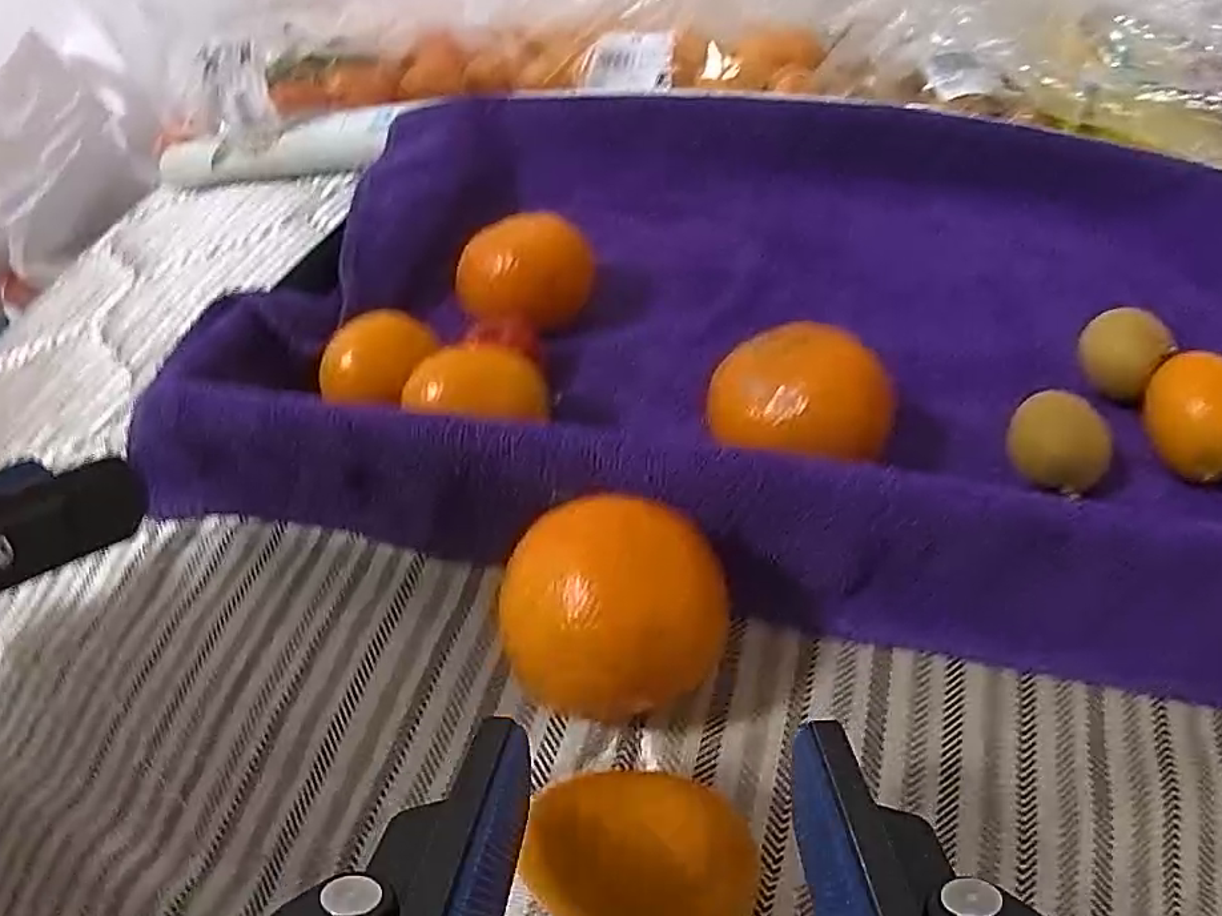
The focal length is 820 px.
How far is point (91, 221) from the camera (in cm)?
46.5
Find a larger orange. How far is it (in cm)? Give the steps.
Location: (614, 606)
Opposite edges: (498, 630), (725, 588)
Span in pixels = √((725 - 498)² + (630 - 588)²) = 231 px
Actual span ≈ 4.1 cm
Distance from the camera = focal length × actual span / span in pixels = 820 × 4.1 / 231 = 14.6 cm
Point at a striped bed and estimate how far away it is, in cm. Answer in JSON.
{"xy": [1108, 826], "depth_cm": 13.4}
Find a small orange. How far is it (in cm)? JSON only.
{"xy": [639, 866], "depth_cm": 11.5}
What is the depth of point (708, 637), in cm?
14.4
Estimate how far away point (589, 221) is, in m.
0.292
